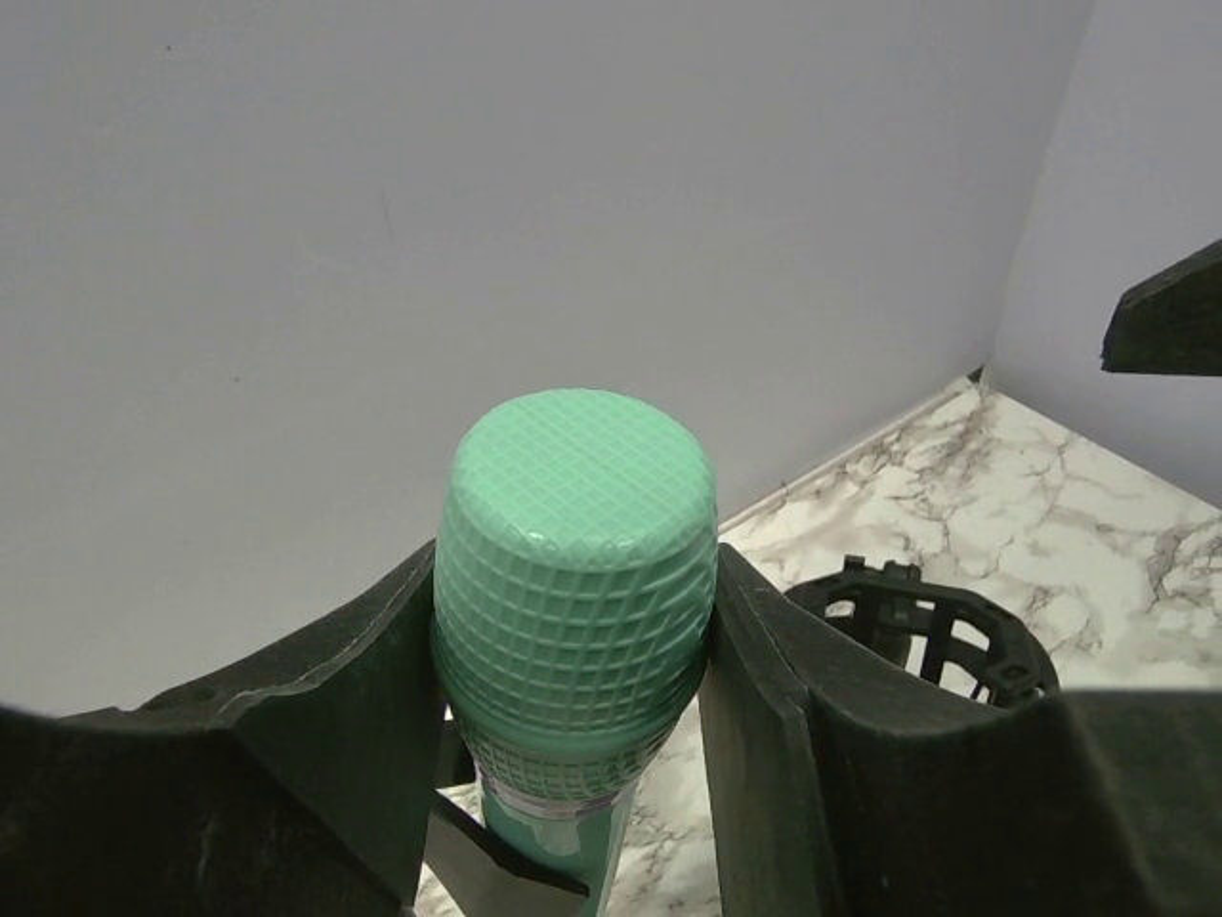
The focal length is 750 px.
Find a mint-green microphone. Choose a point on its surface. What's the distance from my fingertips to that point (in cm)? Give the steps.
Where the fingertips would meet: at (584, 562), depth ~ 14.9 cm
Mint-green microphone: at (575, 568), depth ~ 8.7 cm
Ahead = object depth - fingertip depth = 8.7 - 14.9 = -6.2 cm
Right of the fingertips ~ 0.2 cm
Down from the fingertips ~ -0.7 cm
Distance = sqrt(ahead**2 + right**2 + down**2) = sqrt((-6.2)**2 + 0.2**2 + (-0.7)**2) = 6.2 cm
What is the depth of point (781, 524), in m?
0.614
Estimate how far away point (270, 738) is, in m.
0.062
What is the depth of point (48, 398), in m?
0.308
